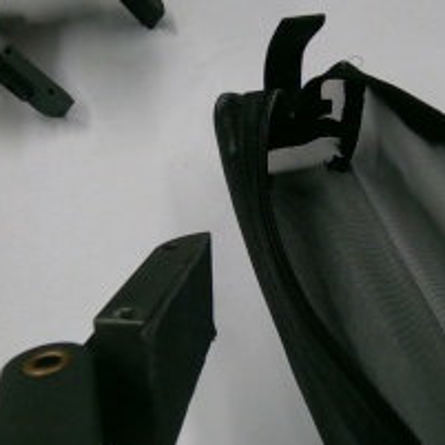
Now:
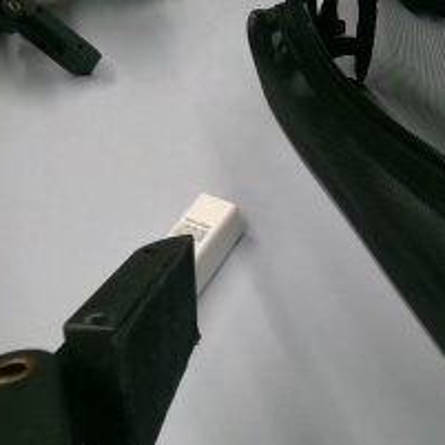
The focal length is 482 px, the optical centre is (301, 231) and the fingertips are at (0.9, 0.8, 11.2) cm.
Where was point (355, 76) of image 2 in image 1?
[340, 153]
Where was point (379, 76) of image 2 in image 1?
[365, 159]
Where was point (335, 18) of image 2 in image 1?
[319, 100]
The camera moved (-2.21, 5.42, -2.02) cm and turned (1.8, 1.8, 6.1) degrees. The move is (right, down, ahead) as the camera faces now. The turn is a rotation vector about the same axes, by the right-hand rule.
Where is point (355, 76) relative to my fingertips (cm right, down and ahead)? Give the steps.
Same point in image 1: (340, 153)
Lens distortion: small
Corrected for the turn = (340, 153) rotated by (-1.8, -1.8, -6.1) degrees = (317, 166)
Disparity in y = 166 - 76 = 90 px
Pixels from centre = 166 - 231 = -65 px
Depth = (focal length * move down - pixels from centre * move ahead) / disparity = (482 * 5.42 - (-65) * (-2.02)) / 90 = (2612.44 - 131.3) / 90 = 2481.14 / 90 = 27.6 cm
Right of the camera = (x - centre x) * depth / focal length = (355 - 301) * 27.6 / 482 = 3.1 cm
Down from the camera = (y - centre y) * depth / focal length = (76 - 231) * 27.6 / 482 = -8.9 cm
Offset = (right, down, depth) - fingertips = (3.1, -8.9, 27.6) - (0.9, 0.8, 11.2) = (2.2, -9.7, 16.4) cm
Between the fingers? no
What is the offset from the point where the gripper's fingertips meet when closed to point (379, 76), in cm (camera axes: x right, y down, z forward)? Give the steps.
Same point in image 1: (365, 159)
Lens distortion: small
Corrected for the turn = (365, 159) rotated by (-1.8, -1.8, -6.1) degrees = (342, 169)
Disparity in y = 169 - 76 = 93 px
Pixels from centre = 169 - 231 = -62 px
Depth = (focal length * move down - pixels from centre * move ahead) / disparity = (482 * 5.42 - (-62) * (-2.02)) / 93 = (2612.44 - 125.24) / 93 = 2487.2 / 93 = 26.7 cm
Right of the camera = (x - centre x) * depth / focal length = (379 - 301) * 26.7 / 482 = 4.3 cm
Down from the camera = (y - centre y) * depth / focal length = (76 - 231) * 26.7 / 482 = -8.6 cm
Offset = (right, down, depth) - fingertips = (4.3, -8.6, 26.7) - (0.9, 0.8, 11.2) = (3.4, -9.4, 15.5) cm
Between the fingers? no
